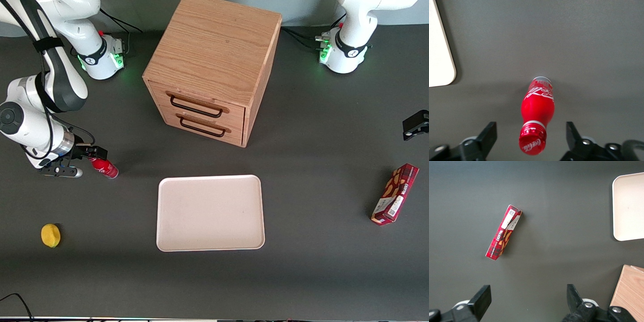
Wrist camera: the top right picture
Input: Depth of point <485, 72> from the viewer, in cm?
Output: ~29.5 cm
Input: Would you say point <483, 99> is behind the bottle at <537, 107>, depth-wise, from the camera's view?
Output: yes
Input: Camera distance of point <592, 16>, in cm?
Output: ~25.8 cm
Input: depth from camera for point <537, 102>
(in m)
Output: ~0.174 m
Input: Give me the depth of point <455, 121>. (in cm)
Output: ~33.2 cm
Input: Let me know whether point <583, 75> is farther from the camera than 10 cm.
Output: yes
